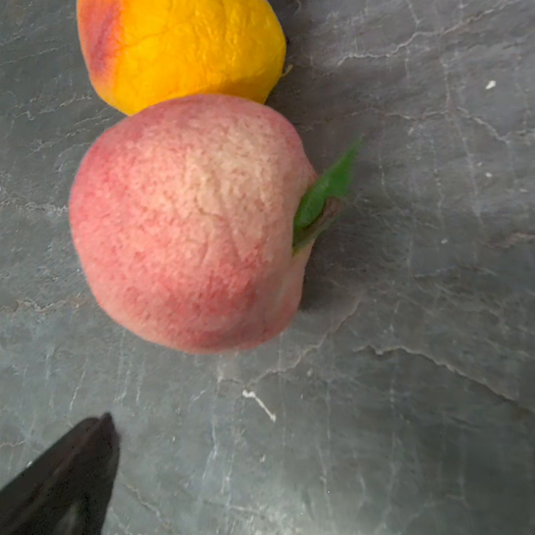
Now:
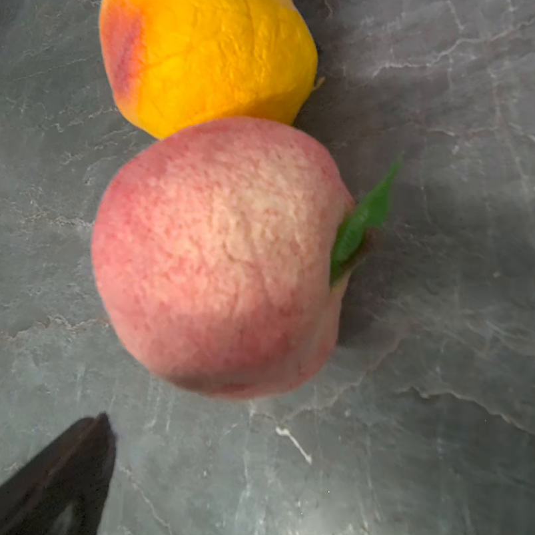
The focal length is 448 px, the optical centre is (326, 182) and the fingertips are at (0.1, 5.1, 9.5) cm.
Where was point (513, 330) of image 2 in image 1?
[457, 290]
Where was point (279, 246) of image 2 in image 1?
[246, 202]
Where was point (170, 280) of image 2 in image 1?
[145, 231]
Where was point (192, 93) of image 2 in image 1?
[167, 73]
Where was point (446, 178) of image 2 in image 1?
[402, 157]
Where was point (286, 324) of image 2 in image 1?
[251, 274]
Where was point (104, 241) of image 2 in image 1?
[83, 200]
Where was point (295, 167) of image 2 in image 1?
[261, 135]
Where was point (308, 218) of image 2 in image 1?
[273, 179]
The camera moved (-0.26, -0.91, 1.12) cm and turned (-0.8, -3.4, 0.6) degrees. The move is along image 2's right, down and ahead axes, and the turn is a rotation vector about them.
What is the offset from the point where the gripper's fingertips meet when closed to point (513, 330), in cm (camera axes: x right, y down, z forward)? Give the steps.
Match in image 1: (457, 290)
Lens distortion: small
With the camera's turn undone = (457, 290) rotated by (0.8, 3.4, -0.6) degrees = (487, 284)
Disparity in y = 284 - 330 = -46 px
Pixels from centre = 284 - 182 = 102 px
Depth = (focal length * move down - pixels from centre * move ahead) / disparity = (448 * (-0.91) - 102 * 1.12) / (-46) = (-407.68 - 114.24) / (-46) = -521.92 / (-46) = 11.3 cm
Right of the camera: about 4.7 cm
Down from the camera: about 3.5 cm
Offset = (right, down, depth) - fingertips = (4.7, 3.5, 11.3) - (0.1, 5.1, 9.5) = (4.6, -1.6, 1.8) cm
Would the fingertips close on that exact spot? no
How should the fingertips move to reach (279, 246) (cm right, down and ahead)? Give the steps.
Match in image 1: (246, 202)
Lens distortion: small
With the camera's turn undone = (246, 202) rotated by (0.8, 3.4, -0.6) degrees = (273, 196)
Disparity in y = 196 - 246 = -50 px
Pixels from centre = 196 - 182 = 14 px
Depth = (focal length * move down - pixels from centre * move ahead) / disparity = (448 * (-0.91) - 14 * 1.12) / (-50) = (-407.68 - 15.68) / (-50) = -423.36 / (-50) = 8.5 cm
Right of the camera = (x - centre x) * depth / focal length = (279 - 326) * 8.5 / 448 = -0.9 cm
Down from the camera = (y - centre y) * depth / focal length = (246 - 182) * 8.5 / 448 = 1.2 cm
Offset = (right, down, depth) - fingertips = (-0.9, 1.2, 8.5) - (0.1, 5.1, 9.5) = (-1.0, -3.9, -1.0) cm
Would the fingertips close on that exact spot? no
